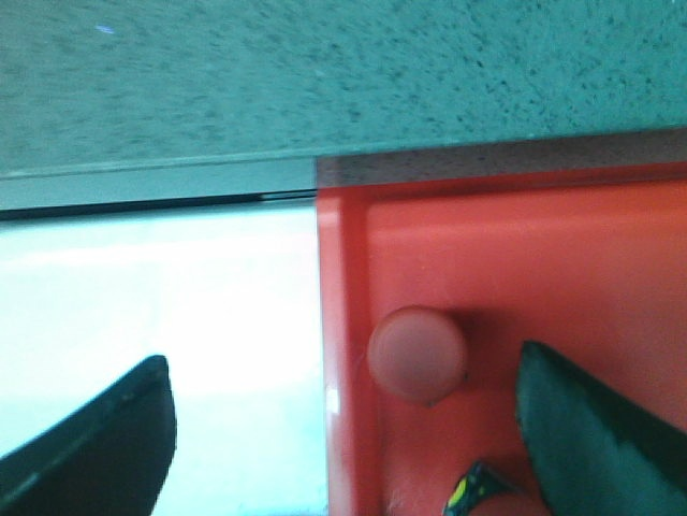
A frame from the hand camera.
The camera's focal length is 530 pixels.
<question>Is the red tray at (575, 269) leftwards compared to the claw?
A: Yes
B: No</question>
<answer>B: No</answer>
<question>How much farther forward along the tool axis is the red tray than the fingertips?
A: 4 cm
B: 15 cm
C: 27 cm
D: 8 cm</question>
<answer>B: 15 cm</answer>
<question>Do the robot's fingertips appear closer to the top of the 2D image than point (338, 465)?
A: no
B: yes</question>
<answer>B: yes</answer>
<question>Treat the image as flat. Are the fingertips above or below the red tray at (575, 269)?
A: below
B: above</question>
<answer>A: below</answer>
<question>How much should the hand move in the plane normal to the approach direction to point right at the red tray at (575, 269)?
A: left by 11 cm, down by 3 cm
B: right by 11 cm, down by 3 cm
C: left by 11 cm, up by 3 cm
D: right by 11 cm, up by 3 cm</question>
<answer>B: right by 11 cm, down by 3 cm</answer>
